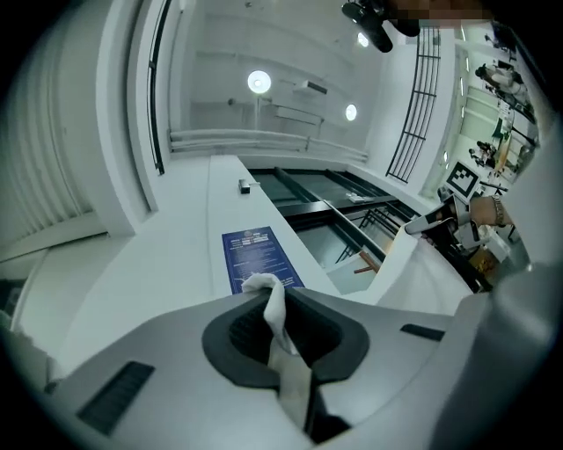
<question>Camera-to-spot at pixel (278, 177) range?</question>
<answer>approx. 296 centimeters</answer>
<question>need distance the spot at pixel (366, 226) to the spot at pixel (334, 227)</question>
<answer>approx. 52 centimeters</answer>
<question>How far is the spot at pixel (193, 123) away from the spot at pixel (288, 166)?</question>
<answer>approx. 266 centimeters</answer>
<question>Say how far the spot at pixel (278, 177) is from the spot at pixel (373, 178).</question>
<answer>approx. 285 centimeters</answer>
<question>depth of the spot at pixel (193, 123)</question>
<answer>approx. 245 centimeters</answer>
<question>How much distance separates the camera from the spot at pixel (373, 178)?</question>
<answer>approx. 339 centimeters</answer>
